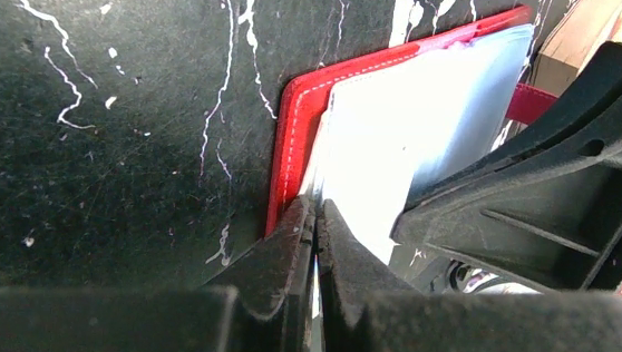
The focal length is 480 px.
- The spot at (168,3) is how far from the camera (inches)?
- 3.3 in.
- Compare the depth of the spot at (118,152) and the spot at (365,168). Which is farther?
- The spot at (365,168).
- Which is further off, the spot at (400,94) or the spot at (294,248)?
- The spot at (400,94).
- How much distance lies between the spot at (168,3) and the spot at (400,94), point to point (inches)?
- 3.5 in.
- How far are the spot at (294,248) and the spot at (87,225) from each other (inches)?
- 1.6 in.
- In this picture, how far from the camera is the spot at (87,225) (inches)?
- 3.8 in.
